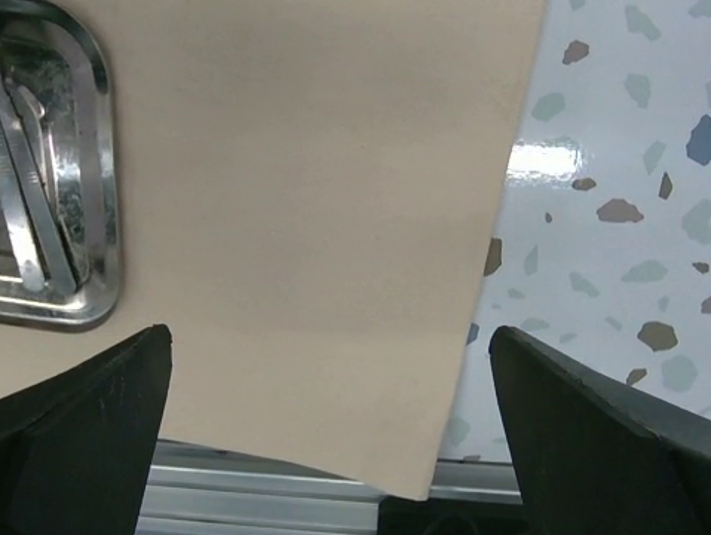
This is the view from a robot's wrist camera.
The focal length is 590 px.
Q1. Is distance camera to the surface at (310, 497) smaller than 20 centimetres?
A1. No

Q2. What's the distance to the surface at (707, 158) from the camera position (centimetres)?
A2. Looks like 26.1 centimetres.

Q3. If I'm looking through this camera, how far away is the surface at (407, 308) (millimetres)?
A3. I'd say 298 millimetres.

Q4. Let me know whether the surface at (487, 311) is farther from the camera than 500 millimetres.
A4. No

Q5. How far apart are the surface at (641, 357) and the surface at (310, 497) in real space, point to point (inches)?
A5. They're about 8.3 inches apart.

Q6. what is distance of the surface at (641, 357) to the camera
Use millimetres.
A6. Somewhere near 307 millimetres.

